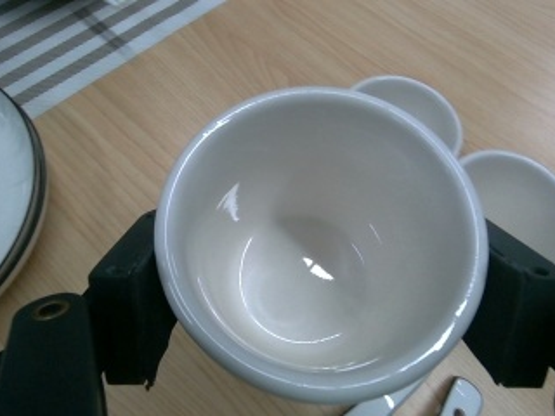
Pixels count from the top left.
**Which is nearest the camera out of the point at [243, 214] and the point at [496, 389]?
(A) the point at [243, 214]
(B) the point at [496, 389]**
(A)

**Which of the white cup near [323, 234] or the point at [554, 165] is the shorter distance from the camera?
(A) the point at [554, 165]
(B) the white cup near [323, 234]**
(B)

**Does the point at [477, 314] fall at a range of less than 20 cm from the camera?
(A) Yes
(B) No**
(A)

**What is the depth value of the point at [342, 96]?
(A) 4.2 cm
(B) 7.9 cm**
(B)

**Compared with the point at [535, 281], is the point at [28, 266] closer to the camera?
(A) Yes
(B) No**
(B)

